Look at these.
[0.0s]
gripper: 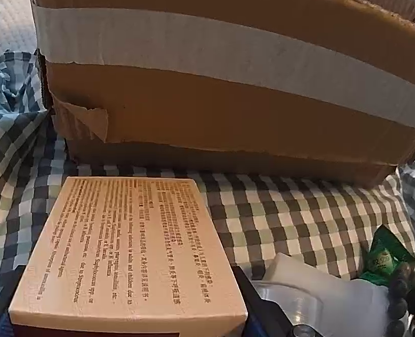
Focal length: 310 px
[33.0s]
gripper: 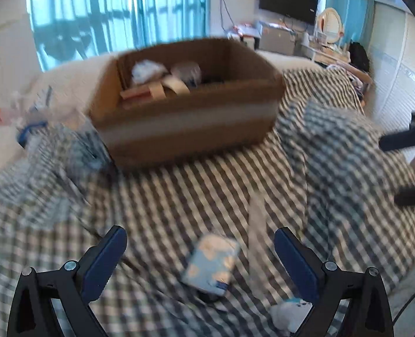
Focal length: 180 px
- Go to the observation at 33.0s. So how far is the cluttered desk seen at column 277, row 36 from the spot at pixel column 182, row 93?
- Around 189 cm.
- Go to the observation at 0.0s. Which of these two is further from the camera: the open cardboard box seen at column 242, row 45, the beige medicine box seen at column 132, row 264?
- The open cardboard box.
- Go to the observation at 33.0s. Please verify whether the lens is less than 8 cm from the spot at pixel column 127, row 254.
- No.
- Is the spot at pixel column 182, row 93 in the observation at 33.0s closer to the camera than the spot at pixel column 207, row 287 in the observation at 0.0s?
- No.
